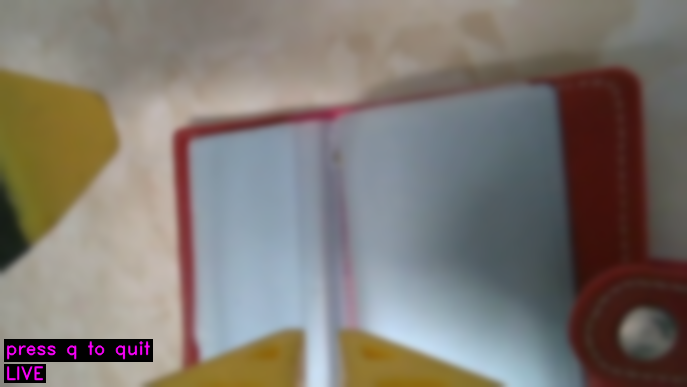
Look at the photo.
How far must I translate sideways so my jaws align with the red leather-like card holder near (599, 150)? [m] right: 0.059 metres
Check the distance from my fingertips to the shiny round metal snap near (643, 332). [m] 0.063 metres
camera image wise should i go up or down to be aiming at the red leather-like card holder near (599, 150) up
